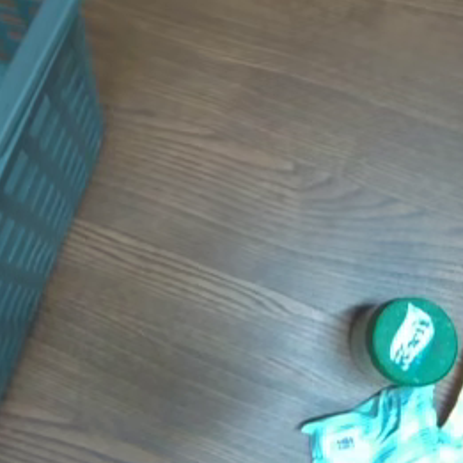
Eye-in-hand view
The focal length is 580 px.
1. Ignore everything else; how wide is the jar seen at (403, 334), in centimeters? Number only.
8.7
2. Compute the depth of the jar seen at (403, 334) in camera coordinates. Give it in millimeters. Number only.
434
